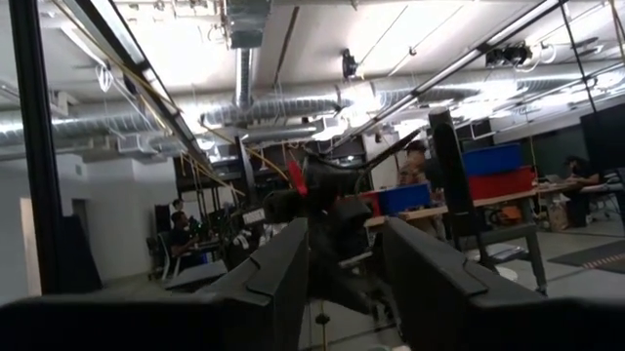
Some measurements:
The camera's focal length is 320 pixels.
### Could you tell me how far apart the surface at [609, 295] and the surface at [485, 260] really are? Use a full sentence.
The actual distance between the surface at [609, 295] and the surface at [485, 260] is close to 1.96 meters.

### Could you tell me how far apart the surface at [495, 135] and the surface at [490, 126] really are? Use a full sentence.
The actual distance between the surface at [495, 135] and the surface at [490, 126] is close to 0.19 meters.

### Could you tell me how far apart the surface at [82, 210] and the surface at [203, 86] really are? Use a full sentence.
The actual distance between the surface at [82, 210] and the surface at [203, 86] is close to 3.00 meters.

